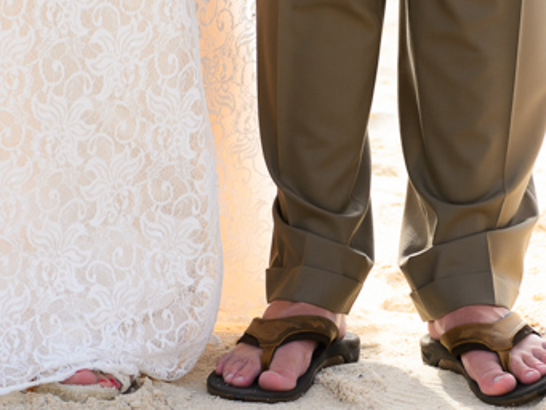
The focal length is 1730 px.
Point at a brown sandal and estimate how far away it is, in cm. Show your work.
Pixel: (279, 338)
Edges: (207, 386), (353, 333)
Span in the image = √((353 - 207)² + (386 - 333)²) = 155 px
Actual span ≈ 20.0 cm
Distance from the camera = focal length · actual span / span in the image = 1730 · 20.0 / 155 = 223.2 cm
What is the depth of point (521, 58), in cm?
215.4
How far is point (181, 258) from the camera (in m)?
2.229
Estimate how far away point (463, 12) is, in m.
2.123
